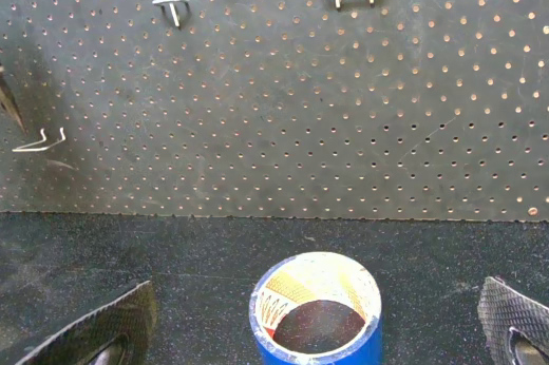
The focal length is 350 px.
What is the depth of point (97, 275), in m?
0.347
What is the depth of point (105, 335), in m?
0.074
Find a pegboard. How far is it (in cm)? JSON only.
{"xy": [451, 102], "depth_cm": 30.6}
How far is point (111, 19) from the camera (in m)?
0.339
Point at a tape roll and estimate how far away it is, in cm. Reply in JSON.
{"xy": [319, 276], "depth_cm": 27.2}
